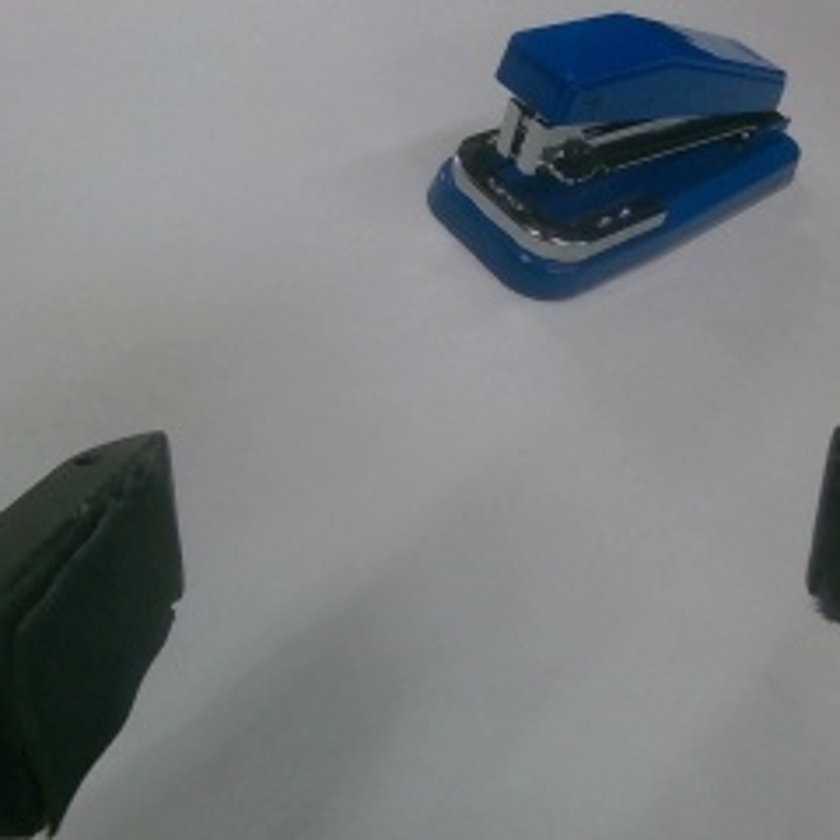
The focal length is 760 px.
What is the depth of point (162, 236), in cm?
20.4
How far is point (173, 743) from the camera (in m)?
0.13
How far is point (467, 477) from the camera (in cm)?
17.3
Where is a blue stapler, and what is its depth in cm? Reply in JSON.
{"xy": [645, 145], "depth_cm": 22.3}
